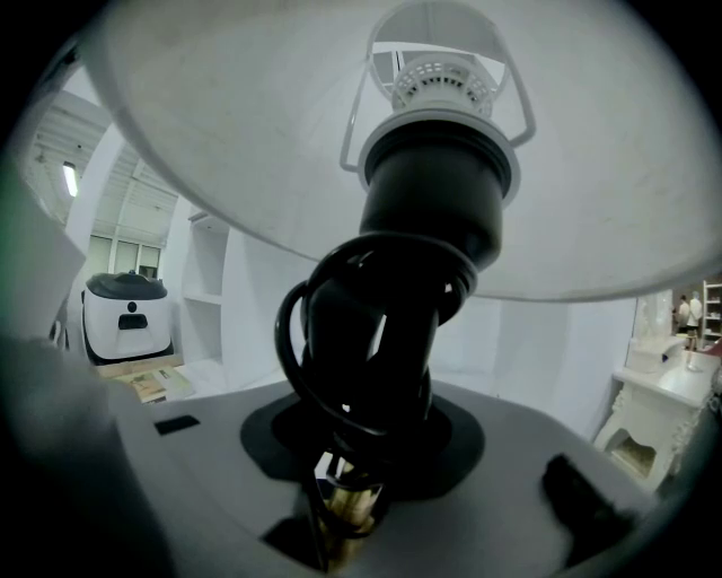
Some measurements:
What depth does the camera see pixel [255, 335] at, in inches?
Around 17.4 in.

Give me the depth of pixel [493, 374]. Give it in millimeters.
Around 406 mm.

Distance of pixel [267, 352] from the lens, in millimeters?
Around 491 mm.

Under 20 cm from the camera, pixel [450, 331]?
No.

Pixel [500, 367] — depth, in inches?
Around 15.1 in.

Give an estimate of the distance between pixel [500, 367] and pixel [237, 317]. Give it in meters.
Around 0.742 m.

